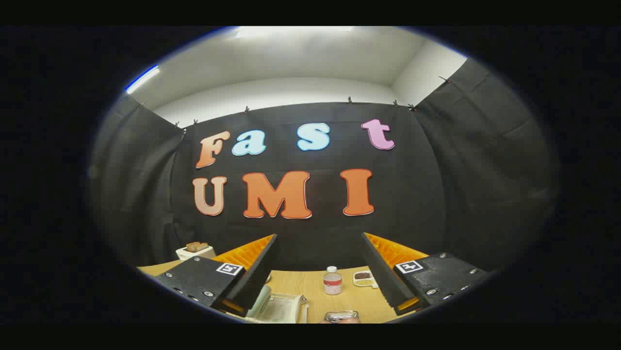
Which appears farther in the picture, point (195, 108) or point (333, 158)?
point (195, 108)

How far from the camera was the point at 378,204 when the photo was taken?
28.87 inches

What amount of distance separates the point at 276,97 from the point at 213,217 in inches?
46.96

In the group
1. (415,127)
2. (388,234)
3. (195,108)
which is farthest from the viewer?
(195,108)

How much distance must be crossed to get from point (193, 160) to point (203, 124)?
1.075 ft

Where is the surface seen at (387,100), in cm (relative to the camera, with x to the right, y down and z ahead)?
(74.0, -94.5, 130.2)

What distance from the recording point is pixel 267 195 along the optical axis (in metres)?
0.748

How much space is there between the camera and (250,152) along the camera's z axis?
81.4cm

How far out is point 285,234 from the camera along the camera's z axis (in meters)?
0.703

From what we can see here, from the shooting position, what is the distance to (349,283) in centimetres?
55.4

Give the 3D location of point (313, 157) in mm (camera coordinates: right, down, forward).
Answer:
(-10, -137, 793)

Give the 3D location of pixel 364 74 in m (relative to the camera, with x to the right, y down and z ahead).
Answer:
(0.531, -1.313, 1.278)

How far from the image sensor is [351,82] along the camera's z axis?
1.327 meters

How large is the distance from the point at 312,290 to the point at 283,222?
391mm

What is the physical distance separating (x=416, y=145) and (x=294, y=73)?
53.93 inches

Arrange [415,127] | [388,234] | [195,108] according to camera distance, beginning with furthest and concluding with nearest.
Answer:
[195,108], [415,127], [388,234]

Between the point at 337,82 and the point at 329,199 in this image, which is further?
the point at 337,82

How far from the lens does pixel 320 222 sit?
0.714 meters

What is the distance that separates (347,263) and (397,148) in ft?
2.491

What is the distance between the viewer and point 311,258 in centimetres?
67.3

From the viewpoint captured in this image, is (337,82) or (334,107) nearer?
(334,107)

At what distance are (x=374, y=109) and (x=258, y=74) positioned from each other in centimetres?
122.3

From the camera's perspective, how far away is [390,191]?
0.748m
